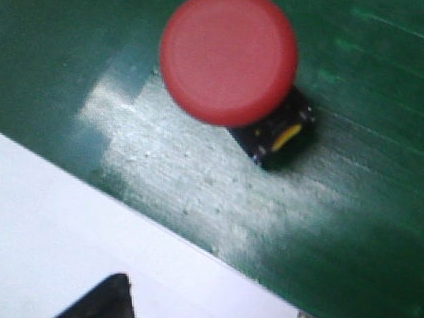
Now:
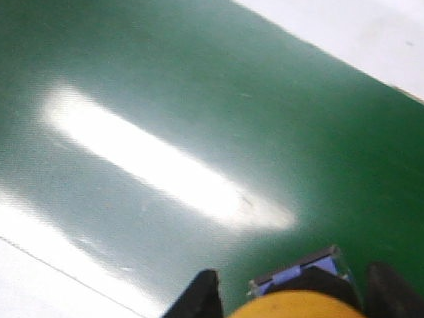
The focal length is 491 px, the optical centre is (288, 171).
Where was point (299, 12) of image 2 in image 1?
out of view
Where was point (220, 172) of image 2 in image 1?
hidden
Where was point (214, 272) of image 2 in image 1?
on the gripper
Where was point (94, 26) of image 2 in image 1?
out of view
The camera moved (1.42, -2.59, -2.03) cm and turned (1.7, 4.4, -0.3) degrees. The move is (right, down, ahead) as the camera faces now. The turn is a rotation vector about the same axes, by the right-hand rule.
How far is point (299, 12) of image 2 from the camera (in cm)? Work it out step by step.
Same point in image 1: out of view, so can't triangulate
Estimated depth: about 31.1 cm
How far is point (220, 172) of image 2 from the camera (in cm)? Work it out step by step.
Same point in image 1: hidden, so can't triangulate
Estimated depth: about 22.8 cm
